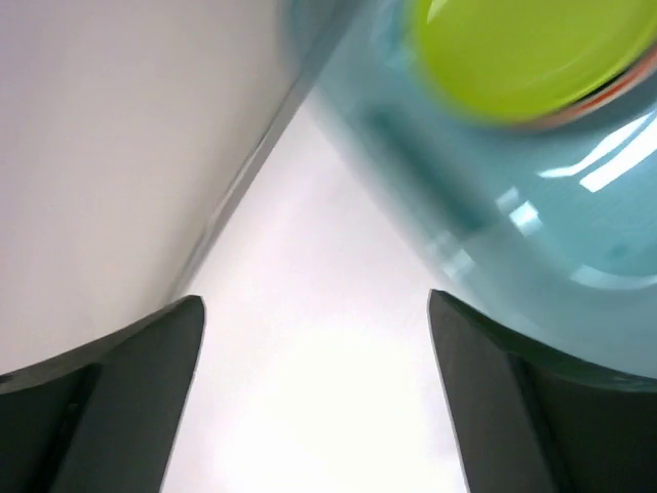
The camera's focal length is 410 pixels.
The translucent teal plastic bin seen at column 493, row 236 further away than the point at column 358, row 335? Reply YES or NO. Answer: NO
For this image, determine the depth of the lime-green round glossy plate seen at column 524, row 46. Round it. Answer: 27 centimeters
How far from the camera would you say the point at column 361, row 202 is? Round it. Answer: 38 centimeters
